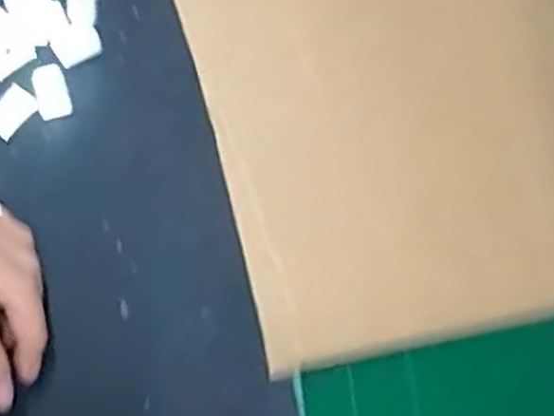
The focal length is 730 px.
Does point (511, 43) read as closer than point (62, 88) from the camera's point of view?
No

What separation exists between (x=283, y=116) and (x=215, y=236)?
87mm

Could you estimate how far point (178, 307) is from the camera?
1.292ft

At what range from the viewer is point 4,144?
0.403 metres

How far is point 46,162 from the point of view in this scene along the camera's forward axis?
0.406m

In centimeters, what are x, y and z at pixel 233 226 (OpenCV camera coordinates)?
(-2.5, 1.1, 41.3)

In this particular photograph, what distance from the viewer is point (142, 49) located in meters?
0.445

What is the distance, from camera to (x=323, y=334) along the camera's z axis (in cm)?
40.3

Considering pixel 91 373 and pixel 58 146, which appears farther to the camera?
pixel 58 146

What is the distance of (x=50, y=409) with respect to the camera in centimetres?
35.7

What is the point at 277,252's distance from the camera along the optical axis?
41.3 centimetres

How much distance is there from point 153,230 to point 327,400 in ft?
0.448

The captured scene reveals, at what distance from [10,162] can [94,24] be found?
103 millimetres

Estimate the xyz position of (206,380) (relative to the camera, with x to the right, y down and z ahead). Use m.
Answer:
(-0.038, 0.091, 0.381)

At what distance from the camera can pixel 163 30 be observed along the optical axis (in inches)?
17.79

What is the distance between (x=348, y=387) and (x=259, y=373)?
0.059 metres

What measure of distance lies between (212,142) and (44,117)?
10.1 cm

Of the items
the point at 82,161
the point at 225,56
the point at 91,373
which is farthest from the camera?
the point at 225,56

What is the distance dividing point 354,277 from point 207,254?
3.28 inches

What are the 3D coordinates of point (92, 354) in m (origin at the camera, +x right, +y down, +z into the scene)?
(-0.098, 0.078, 0.374)

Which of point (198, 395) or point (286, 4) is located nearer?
point (198, 395)

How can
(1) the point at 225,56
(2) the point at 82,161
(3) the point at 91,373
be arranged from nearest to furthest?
1. (3) the point at 91,373
2. (2) the point at 82,161
3. (1) the point at 225,56

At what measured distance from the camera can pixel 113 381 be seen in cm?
37.0
